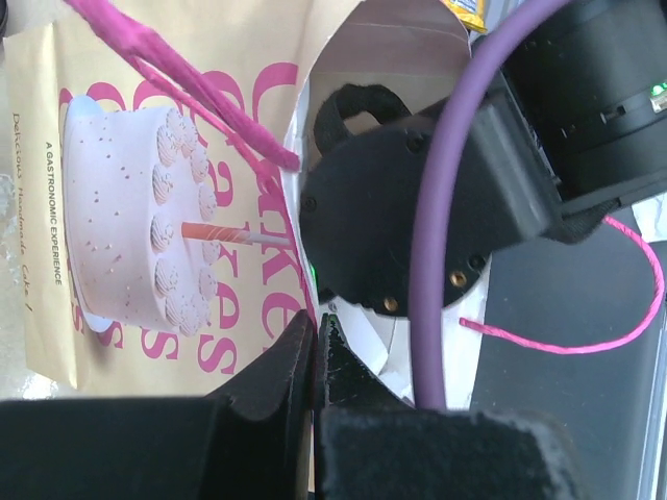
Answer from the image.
- What's the camera's distance to the point at x=577, y=121?
A) 14.6 cm
B) 27.2 cm
- A)
- So how far is the point at x=603, y=227 from the point at x=547, y=29?
A) 114.3 cm
B) 59.9 cm
- B)
- How far does the camera sit from the point at x=603, y=227?
A) 62.9 cm
B) 38.4 cm
- A)
- I want to know how far the point at x=547, y=29 is from the camera.
A) 105.5 cm
B) 27.2 cm
C) 53.6 cm
D) 13.8 cm
- D)
- Check whether the point at x=518, y=161 lies at a greater depth than the point at x=321, y=243.
A) Yes
B) No
- B)
- Let me know the depth of the point at x=372, y=294.
A) 22.3 cm
B) 12.2 cm
C) 6.7 cm
- B)
